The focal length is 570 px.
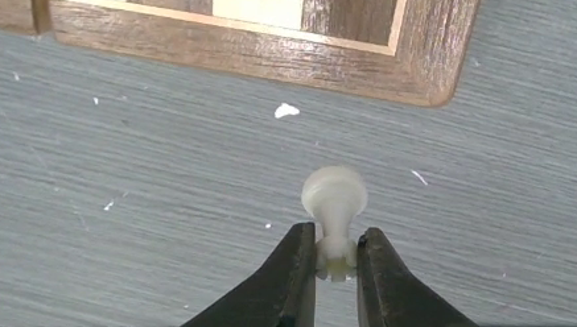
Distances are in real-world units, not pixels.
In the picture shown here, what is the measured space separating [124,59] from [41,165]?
0.076 metres

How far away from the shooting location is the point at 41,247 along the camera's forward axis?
1.022 feet

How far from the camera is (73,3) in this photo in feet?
0.665

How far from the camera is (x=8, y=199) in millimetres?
297

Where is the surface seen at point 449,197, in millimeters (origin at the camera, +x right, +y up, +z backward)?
(73, -15, -250)

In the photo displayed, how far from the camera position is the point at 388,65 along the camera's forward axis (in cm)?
19.6

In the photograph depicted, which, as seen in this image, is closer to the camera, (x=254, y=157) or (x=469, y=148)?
(x=469, y=148)

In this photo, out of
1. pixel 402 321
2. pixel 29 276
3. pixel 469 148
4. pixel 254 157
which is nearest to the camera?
pixel 402 321

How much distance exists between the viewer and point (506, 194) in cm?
24.4

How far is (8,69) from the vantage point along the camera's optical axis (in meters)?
0.255

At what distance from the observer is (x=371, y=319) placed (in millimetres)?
85

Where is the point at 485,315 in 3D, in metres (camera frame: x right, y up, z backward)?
(0.102, -0.079, -0.285)

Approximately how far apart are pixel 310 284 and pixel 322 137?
13.1cm

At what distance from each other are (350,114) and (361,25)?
0.178ft

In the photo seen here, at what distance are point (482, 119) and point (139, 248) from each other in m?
0.182

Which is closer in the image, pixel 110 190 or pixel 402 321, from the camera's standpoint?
pixel 402 321

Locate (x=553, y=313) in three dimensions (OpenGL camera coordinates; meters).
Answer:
(0.135, -0.076, -0.277)

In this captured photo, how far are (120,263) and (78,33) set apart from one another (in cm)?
14.1

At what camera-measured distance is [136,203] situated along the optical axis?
0.284m

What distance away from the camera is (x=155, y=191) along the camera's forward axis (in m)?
0.278

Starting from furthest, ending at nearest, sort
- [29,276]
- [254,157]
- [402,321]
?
[29,276], [254,157], [402,321]

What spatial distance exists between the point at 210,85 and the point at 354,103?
0.197 feet

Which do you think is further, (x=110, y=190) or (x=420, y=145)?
(x=110, y=190)
